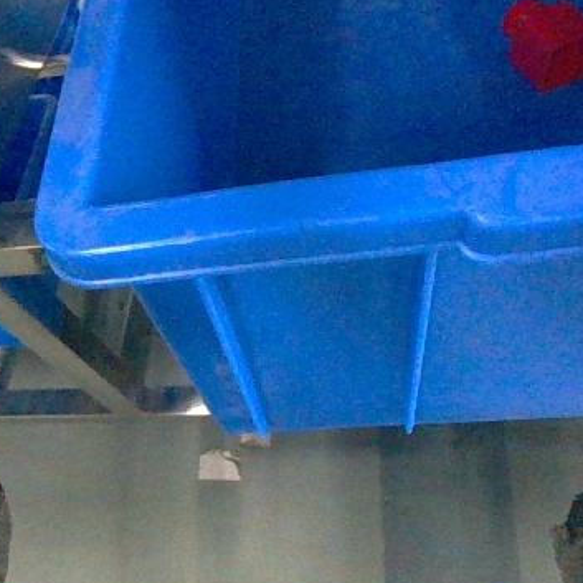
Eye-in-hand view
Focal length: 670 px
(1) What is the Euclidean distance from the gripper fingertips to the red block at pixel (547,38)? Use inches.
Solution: 16 inches
